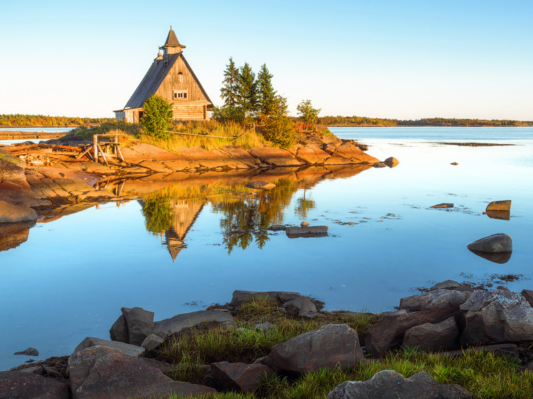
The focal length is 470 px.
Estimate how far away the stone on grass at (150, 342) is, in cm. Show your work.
Edge pixels: (145, 349), (159, 336)
Real size ≈ 32.5 cm
Size in pixels = √((159 - 145)² + (349 - 336)²) = 19 px
Depth = focal length × real size / size in pixels = 470 × 32.5 / 19 = 803.9 cm
